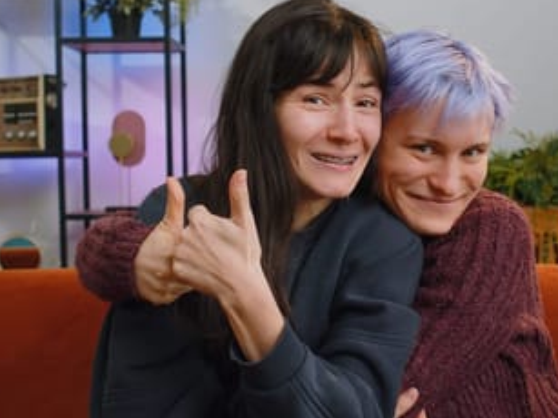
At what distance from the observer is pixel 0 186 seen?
4584mm

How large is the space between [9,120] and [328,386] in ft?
10.6

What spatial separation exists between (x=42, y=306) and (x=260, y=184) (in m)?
0.62

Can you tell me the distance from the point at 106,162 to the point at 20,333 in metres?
2.78

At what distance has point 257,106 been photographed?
141cm

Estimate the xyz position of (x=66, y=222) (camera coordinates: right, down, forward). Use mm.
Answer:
(-858, 57, 4454)

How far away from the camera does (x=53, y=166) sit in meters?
4.56

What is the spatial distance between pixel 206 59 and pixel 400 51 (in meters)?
3.04

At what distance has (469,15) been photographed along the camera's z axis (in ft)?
13.9

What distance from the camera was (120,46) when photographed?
14.1 ft

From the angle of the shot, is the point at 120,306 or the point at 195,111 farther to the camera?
the point at 195,111

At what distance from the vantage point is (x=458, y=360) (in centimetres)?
139

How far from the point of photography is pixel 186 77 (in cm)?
448

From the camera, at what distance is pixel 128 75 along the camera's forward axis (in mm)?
4560

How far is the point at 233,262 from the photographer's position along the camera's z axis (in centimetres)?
115

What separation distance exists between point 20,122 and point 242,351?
10.4 feet

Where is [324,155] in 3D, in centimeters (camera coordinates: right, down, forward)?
(6, -7, 142)

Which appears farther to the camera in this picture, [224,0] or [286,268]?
[224,0]

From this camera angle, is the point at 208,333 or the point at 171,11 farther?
the point at 171,11

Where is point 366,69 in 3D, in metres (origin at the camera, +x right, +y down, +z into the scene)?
(0.12, -0.19, 1.44)

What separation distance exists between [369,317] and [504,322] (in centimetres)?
21
